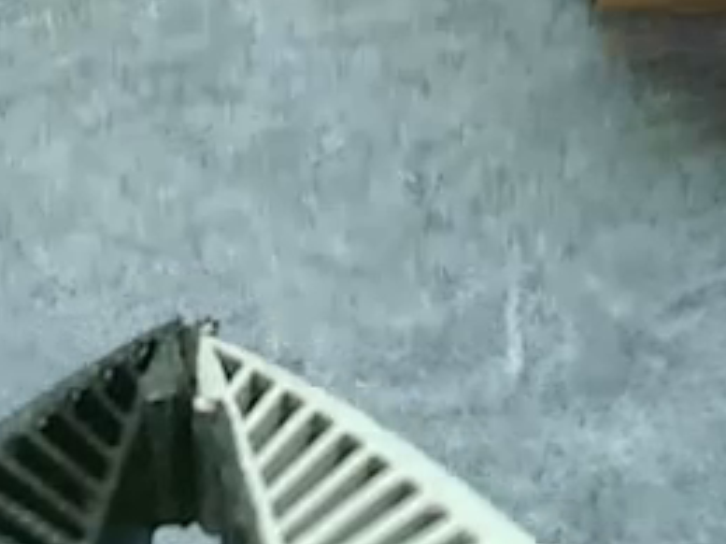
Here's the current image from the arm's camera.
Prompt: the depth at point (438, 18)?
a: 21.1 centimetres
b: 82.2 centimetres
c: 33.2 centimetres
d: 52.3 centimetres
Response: a

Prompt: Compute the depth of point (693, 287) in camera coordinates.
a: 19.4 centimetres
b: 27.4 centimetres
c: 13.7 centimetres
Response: a

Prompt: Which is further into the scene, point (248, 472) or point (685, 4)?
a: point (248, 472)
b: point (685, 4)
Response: b

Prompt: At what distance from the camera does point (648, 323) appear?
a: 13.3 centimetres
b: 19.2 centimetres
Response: b

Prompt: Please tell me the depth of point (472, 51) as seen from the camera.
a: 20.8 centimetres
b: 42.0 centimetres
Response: a

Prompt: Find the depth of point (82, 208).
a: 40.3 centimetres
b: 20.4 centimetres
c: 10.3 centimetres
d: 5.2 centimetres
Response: b

